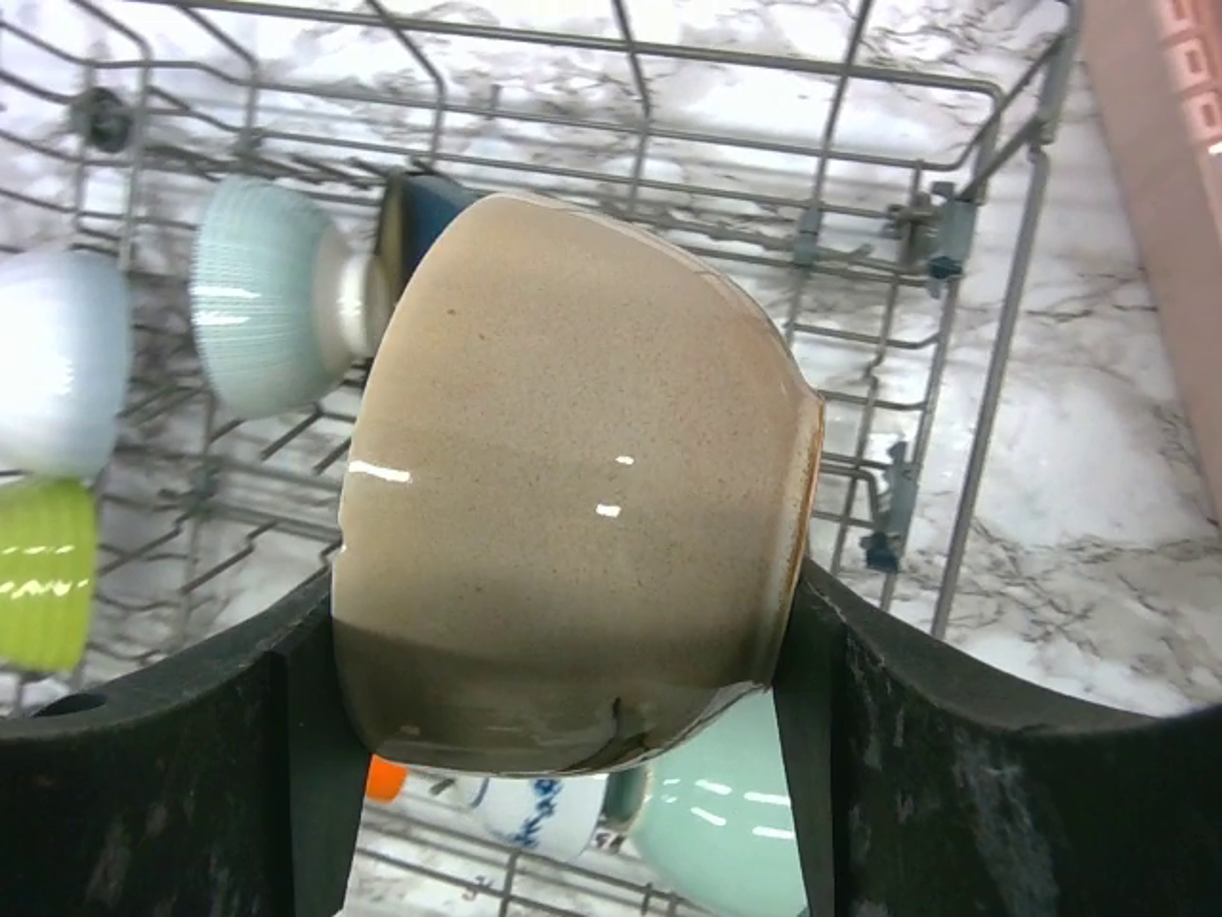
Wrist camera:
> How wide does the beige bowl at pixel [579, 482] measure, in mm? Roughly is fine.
It measures about 67 millimetres.
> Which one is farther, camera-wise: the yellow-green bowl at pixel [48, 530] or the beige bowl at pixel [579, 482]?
The yellow-green bowl is more distant.
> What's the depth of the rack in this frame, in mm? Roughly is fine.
It's 458 millimetres away.
